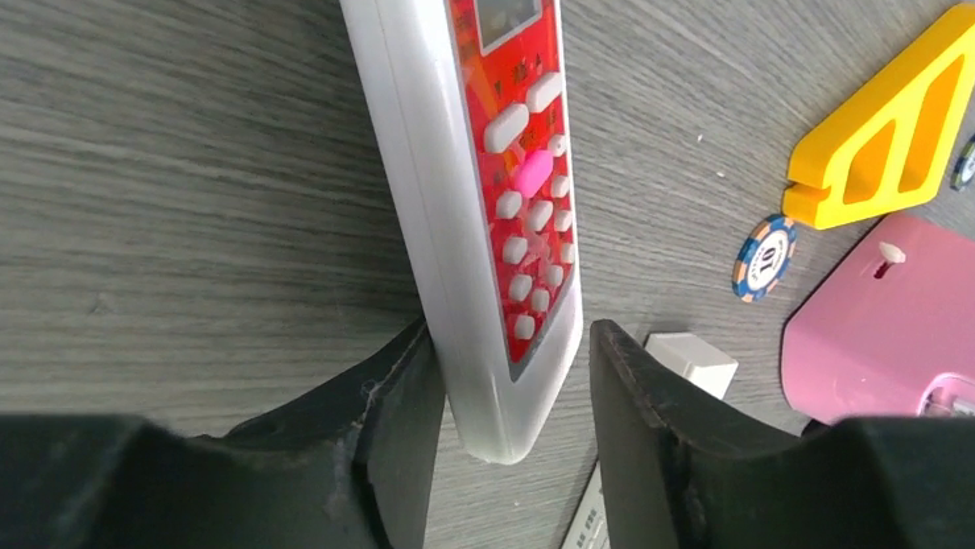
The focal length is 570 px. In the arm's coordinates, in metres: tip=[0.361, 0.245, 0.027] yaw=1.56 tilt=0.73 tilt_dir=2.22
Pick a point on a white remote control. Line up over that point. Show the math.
White remote control: pixel (449, 3)
Spot straight below the gripper: (516, 326)
Gap right in the image ≈ -0.026 m
Gap up in the image ≈ 0.078 m
Image right, in the arm's axes = (cos(yaw), sin(yaw)) = (cos(1.56), sin(1.56)) = (0.011, 1.000)
Image up, in the arm's axes = (-sin(yaw), cos(yaw)) = (-1.000, 0.011)
Move = gap right · image right + gap up · image up = -0.026 · (0.011, 1.000) + 0.078 · (-1.000, 0.011) = (-0.078, -0.025) m
Goal = tip + move = (0.361, 0.245) + (-0.078, -0.025) = (0.283, 0.220) m
Distance to move = √((-0.078)² + (-0.025)²) = 0.082 m
Lined up to begin with (within 0.02 m)? 0.082 ≥ 0.02, so no
